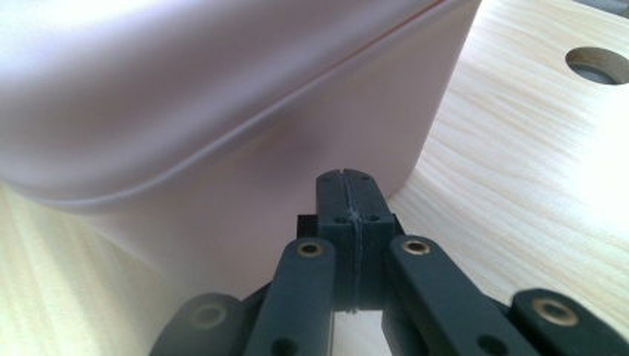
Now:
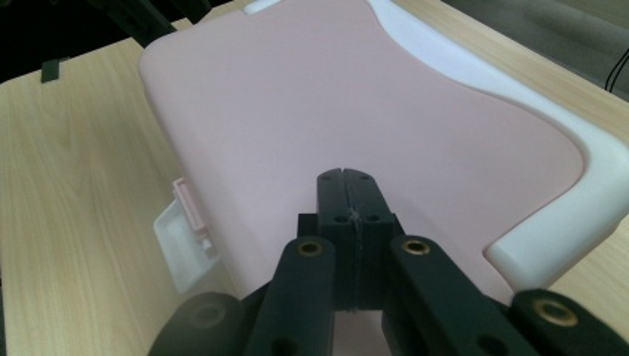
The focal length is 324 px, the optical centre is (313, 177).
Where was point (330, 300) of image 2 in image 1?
on the gripper
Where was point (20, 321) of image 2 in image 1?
out of view
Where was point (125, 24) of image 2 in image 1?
moved
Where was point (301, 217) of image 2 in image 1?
on the gripper
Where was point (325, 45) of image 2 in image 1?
out of view
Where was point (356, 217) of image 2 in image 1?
on the gripper
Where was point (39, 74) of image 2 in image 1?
out of view
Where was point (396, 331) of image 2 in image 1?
on the gripper
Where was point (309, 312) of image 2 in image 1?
on the gripper
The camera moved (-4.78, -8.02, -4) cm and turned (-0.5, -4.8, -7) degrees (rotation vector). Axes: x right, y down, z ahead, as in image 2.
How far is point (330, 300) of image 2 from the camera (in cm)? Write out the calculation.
In image 1: it moves with the camera, so can't triangulate
Estimated depth ≈ 5.6 cm
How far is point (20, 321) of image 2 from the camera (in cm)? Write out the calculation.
In image 1: out of view, so can't triangulate
Estimated depth ≈ 24.6 cm
